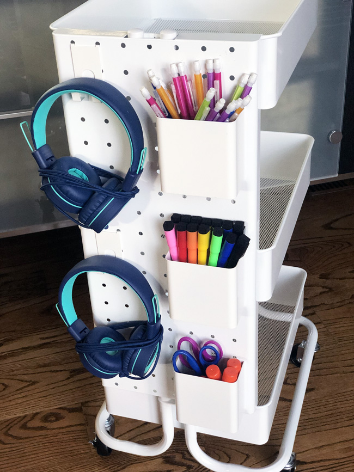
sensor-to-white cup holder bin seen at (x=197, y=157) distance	91.2cm
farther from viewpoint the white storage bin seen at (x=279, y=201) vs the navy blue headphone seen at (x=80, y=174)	the white storage bin
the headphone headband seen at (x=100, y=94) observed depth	91.8cm
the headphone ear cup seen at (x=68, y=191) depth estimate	95.6cm
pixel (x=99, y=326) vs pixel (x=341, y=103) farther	pixel (x=341, y=103)
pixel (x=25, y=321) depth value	159.2cm
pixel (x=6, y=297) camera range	166.5cm
